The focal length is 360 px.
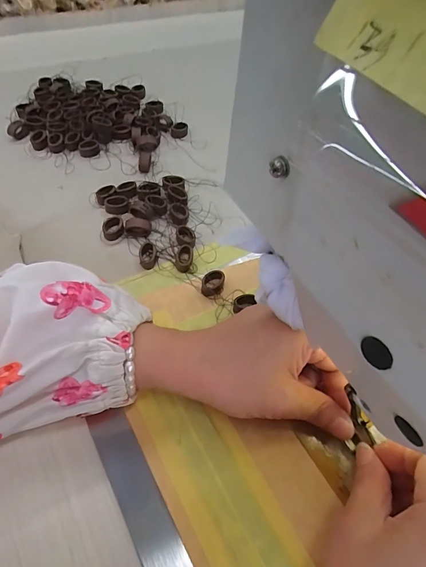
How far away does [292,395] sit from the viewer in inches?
7.96

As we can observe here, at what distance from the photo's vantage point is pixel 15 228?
12.09 inches

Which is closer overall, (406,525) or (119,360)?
(406,525)

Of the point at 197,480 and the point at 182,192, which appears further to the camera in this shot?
the point at 182,192

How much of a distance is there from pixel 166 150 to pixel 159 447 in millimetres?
299

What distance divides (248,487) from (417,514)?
0.087m

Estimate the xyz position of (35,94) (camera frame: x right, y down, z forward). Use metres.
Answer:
(-0.199, -0.212, 0.406)

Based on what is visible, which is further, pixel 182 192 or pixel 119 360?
pixel 182 192

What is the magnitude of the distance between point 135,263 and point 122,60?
1.327 feet

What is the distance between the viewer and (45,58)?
492 mm

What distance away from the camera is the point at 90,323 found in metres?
0.190

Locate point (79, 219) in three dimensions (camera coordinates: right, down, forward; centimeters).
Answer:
(-11.4, -5.5, 31.2)

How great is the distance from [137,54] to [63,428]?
1.774 ft

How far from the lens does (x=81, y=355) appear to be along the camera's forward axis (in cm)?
18.6

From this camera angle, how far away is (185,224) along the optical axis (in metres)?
0.315

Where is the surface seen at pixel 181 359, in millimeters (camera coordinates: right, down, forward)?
(-17, 41, 197)

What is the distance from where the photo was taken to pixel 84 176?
1.157ft

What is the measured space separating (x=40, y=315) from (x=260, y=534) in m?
0.161

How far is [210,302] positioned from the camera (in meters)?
0.278

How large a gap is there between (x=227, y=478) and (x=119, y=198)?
23.8 centimetres

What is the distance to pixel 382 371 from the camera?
108 mm

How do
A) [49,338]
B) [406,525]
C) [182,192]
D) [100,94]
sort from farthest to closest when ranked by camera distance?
[100,94] > [182,192] > [49,338] > [406,525]

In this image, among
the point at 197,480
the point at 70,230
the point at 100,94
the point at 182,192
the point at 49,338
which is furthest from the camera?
the point at 100,94
